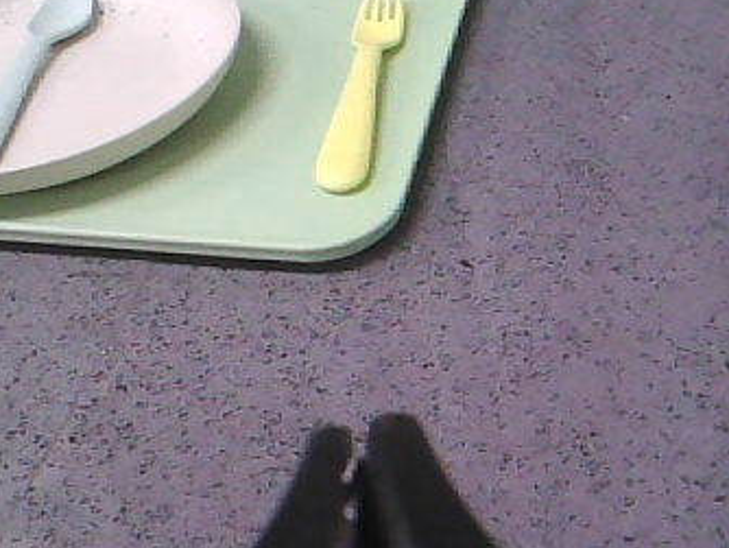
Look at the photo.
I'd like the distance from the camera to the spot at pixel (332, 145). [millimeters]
453 mm.
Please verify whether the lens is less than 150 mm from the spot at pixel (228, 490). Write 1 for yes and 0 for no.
0
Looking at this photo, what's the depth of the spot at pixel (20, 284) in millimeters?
421 mm.
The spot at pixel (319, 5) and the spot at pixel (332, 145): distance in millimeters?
137 mm.
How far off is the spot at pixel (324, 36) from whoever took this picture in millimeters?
535 mm.
